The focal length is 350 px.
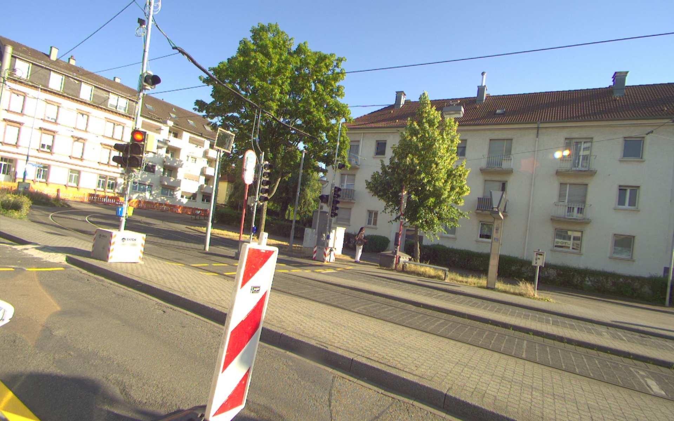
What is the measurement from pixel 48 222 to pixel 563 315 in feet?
63.9

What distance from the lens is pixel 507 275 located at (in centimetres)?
2005

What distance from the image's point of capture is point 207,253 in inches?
484

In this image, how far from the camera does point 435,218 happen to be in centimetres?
1596

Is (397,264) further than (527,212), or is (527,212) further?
(527,212)

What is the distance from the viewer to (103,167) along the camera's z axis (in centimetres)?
4369

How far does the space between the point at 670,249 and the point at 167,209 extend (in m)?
48.0

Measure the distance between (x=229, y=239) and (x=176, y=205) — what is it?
38.0 metres

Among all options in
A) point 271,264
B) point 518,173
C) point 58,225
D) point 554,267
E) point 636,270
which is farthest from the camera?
point 518,173

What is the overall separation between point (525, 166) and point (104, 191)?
47.1m

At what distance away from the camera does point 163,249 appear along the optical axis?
12021 millimetres

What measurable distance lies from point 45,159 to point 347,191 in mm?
35051

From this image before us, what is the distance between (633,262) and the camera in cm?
2046

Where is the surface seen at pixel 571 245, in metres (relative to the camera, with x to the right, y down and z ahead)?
(17.31, 1.80, 25.76)

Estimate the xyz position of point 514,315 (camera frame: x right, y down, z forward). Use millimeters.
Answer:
(4686, 2440, 9212)

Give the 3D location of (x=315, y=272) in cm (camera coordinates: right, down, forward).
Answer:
(-77, 174, 1181)

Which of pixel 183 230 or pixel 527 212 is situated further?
pixel 527 212

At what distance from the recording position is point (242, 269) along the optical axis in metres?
9.91

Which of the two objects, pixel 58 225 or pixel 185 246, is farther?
pixel 58 225

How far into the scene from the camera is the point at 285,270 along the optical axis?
36.0 feet

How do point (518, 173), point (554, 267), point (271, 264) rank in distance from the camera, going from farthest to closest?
point (518, 173) > point (554, 267) > point (271, 264)

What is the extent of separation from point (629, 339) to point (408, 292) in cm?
531

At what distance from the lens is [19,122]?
3678 cm
